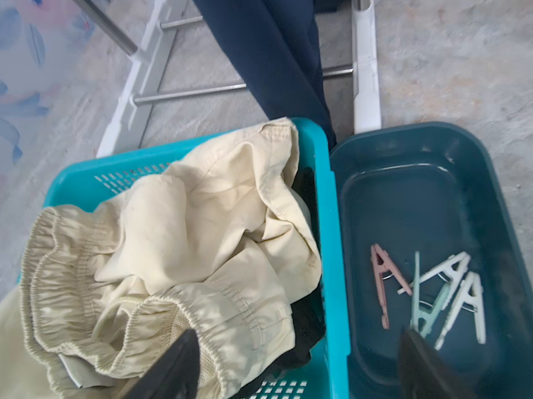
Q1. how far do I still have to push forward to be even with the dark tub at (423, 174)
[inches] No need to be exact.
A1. 10 in

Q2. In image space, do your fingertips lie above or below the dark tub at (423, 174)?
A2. below

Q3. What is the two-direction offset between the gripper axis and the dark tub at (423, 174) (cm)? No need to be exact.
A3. 14 cm right, then 6 cm down

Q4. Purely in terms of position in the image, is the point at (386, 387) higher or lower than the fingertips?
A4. lower

